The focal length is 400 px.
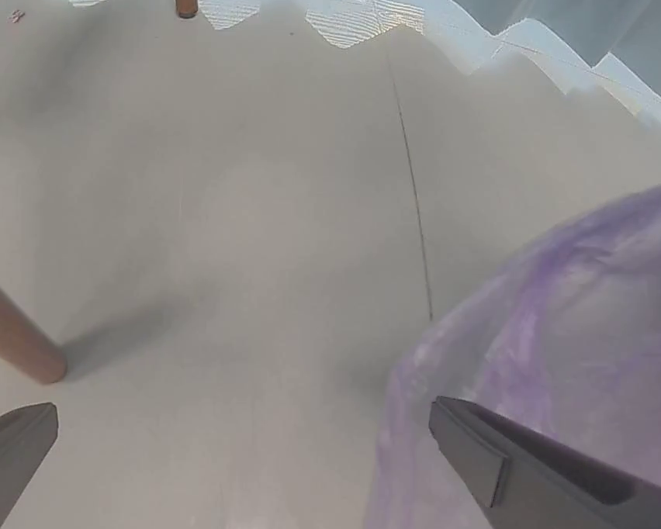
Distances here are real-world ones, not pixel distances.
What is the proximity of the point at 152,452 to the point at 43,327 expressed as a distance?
117 mm

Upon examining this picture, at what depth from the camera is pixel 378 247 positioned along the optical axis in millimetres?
345

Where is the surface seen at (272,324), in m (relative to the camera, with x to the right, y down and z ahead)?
(-0.041, 0.044, 0.292)

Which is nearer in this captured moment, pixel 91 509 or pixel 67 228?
pixel 91 509

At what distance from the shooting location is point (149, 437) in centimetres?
23.6

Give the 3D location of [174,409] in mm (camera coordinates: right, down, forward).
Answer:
(-99, 99, 248)

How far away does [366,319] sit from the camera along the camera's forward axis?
31.6 centimetres

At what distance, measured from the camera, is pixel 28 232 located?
0.848 feet

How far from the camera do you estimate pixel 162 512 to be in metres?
0.221

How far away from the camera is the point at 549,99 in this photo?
547mm

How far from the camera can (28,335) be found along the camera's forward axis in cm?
16.9

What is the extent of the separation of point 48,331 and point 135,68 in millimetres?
285

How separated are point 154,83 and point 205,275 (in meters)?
0.220

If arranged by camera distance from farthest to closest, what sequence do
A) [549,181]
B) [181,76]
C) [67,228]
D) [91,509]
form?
[549,181] > [181,76] > [67,228] > [91,509]

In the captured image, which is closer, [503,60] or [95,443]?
[95,443]

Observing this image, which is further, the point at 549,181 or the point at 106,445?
the point at 549,181

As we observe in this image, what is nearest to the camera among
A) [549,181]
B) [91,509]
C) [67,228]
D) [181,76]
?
[91,509]

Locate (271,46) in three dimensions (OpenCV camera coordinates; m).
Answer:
(-0.060, -0.252, 0.423)

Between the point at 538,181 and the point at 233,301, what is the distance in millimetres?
374

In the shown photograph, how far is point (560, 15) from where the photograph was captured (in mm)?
548

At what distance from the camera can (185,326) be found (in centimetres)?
27.2

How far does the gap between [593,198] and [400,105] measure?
0.913ft

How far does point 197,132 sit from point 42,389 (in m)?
0.254
